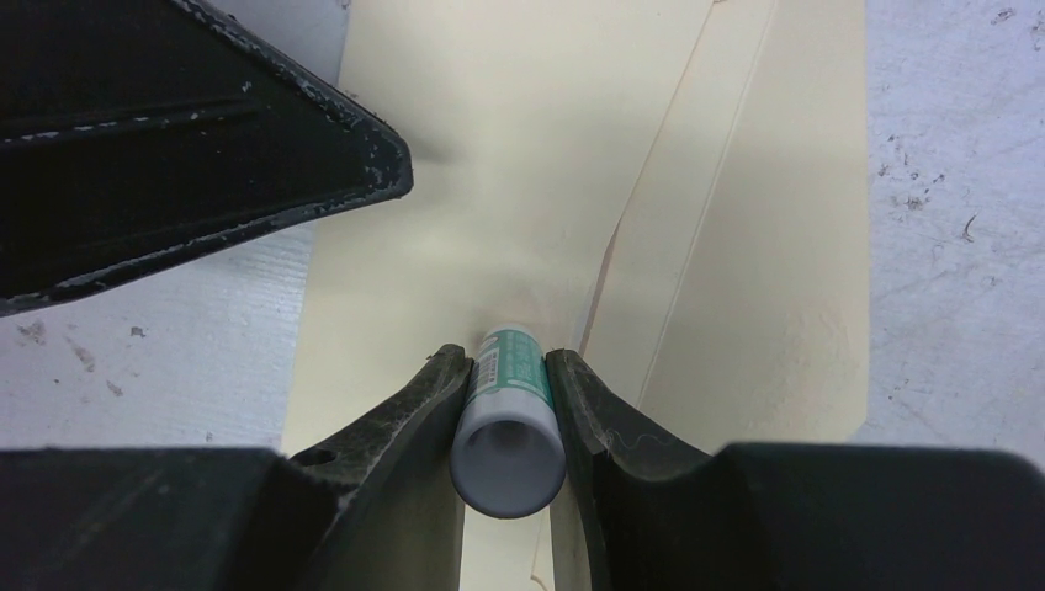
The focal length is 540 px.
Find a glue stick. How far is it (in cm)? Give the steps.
Pixel: (505, 452)
Endpoints: (460, 421), (555, 421)
Apparent size = 555 - 460 = 95 px
Actual size: about 1.7 cm
Depth = focal length * actual size / apparent size = 540 * 1.7 / 95 = 9.7 cm
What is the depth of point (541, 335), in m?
0.167
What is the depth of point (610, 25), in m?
0.144
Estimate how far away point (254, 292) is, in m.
0.163
